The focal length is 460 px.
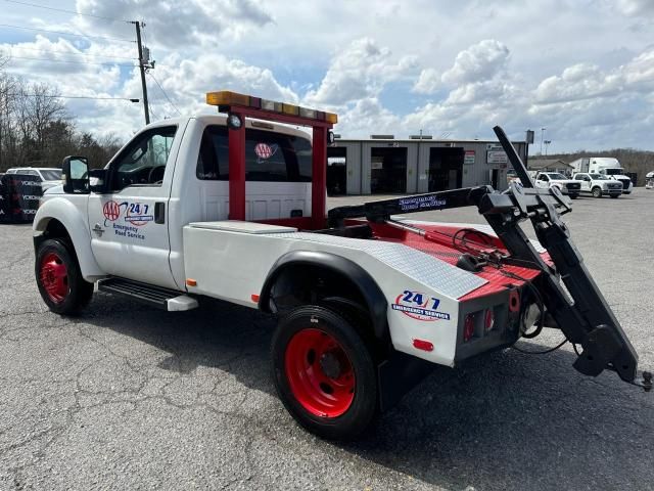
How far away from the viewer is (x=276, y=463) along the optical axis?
2.69m

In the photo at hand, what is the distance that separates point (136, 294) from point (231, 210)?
118 centimetres

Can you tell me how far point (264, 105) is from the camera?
3.87m

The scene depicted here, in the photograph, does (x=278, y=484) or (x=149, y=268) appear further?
(x=149, y=268)

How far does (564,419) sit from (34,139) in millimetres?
43705

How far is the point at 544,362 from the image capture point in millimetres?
4121

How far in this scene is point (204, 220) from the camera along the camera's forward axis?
160 inches

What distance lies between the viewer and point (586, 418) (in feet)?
10.5

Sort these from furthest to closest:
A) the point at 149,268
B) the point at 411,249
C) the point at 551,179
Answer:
the point at 551,179 → the point at 149,268 → the point at 411,249

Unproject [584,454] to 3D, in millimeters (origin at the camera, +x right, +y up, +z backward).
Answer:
(1553, -1263, -2777)

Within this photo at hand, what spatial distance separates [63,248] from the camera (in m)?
5.04

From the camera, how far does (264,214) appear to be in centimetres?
468

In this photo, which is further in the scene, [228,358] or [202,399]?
[228,358]

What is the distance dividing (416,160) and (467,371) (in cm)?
3610

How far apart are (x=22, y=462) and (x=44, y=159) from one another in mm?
40277

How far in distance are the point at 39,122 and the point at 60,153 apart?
428 centimetres

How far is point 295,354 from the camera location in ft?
9.98

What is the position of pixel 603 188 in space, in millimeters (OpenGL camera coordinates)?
(18956, 3889, -31516)

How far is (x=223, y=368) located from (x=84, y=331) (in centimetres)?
187

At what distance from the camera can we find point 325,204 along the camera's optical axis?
529 centimetres

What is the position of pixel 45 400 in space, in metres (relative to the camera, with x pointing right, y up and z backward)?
(-2.09, -1.15, -3.41)

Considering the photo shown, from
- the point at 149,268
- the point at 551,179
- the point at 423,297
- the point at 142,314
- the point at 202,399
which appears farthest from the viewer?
the point at 551,179

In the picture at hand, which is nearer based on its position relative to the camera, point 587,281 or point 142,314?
point 587,281
